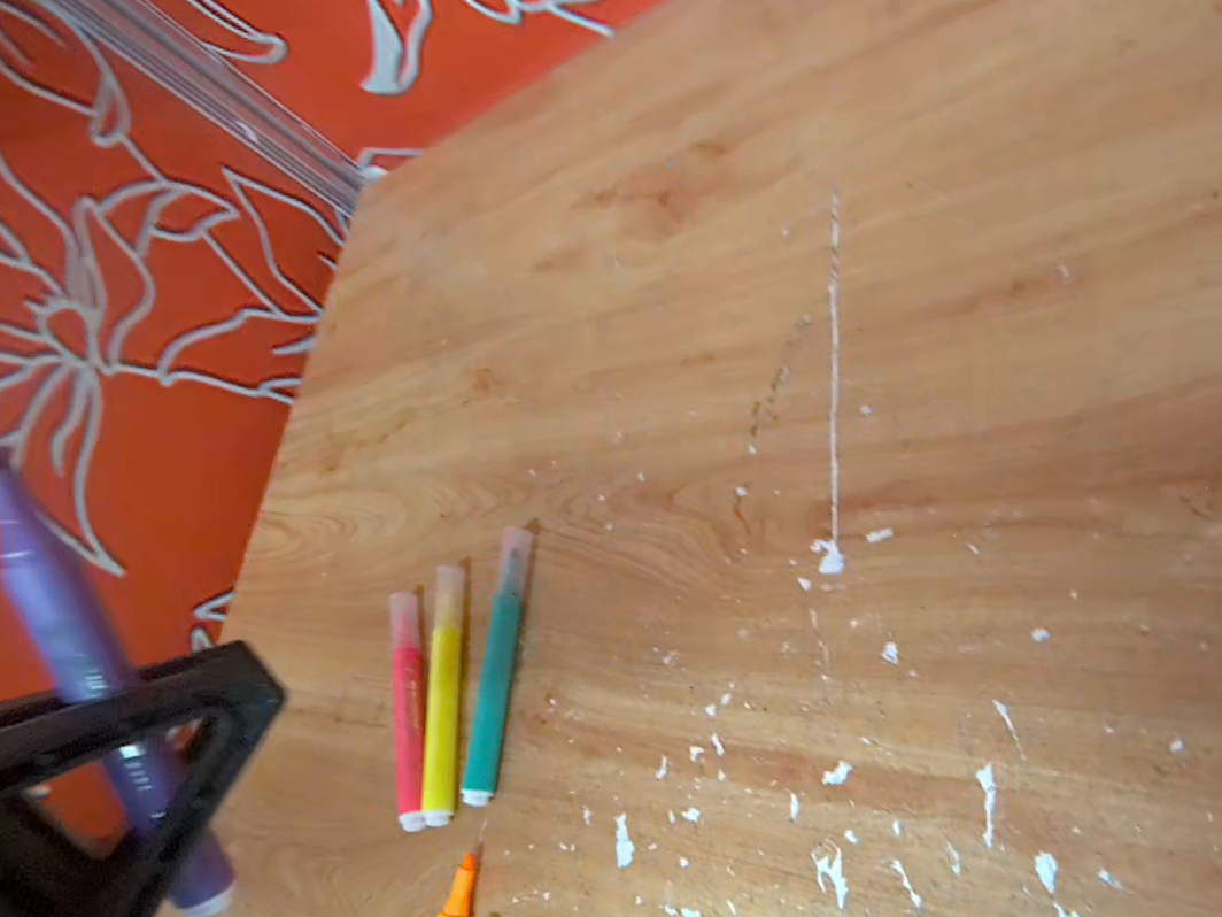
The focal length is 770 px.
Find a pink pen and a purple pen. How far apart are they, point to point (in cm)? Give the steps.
Pink pen: at (407, 600), depth ≈ 46.9 cm
Purple pen: at (54, 600), depth ≈ 17.9 cm
Offset across the image ≈ 2.9 cm
Depth offset = 46.9 - 17.9 = 29.0 cm
Total distance = sqrt(offset across the image^2 + depth offset^2) = sqrt(2.9^2 + 29.0^2) = 29.1 cm
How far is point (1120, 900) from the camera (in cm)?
21.4
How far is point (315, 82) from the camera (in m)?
0.674
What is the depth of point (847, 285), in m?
0.341
